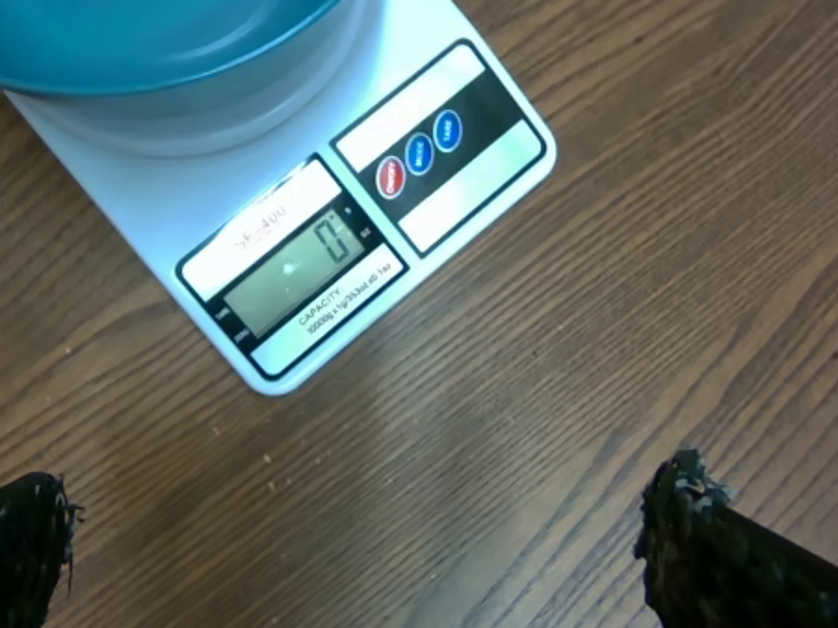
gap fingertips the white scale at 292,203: 14cm
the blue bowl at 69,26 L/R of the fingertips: left
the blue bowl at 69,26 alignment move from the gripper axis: 10cm to the left; 6cm up
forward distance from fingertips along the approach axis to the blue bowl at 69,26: 15cm
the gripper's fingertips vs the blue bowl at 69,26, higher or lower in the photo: lower
